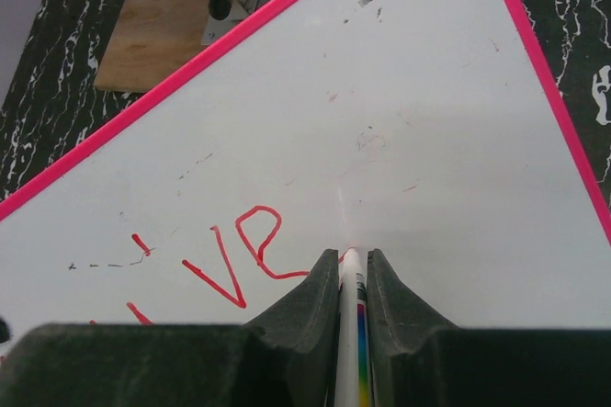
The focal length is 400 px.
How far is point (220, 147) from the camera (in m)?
0.176
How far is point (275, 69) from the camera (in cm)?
16.5
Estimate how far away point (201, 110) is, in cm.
16.9
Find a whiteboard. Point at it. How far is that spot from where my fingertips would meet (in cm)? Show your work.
Where the fingertips would meet: at (337, 254), depth ≈ 14.9 cm
Whiteboard: at (372, 127), depth ≈ 17.8 cm
Ahead = object depth − fingertip depth = 17.8 − 14.9 = 2.9 cm
Right of the fingertips ≈ 1.4 cm
Down from the fingertips ≈ -5.3 cm
Straight-line distance = √(ahead² + right² + down²) = √(2.9² + 1.4² + (-5.3)²) = 6.2 cm
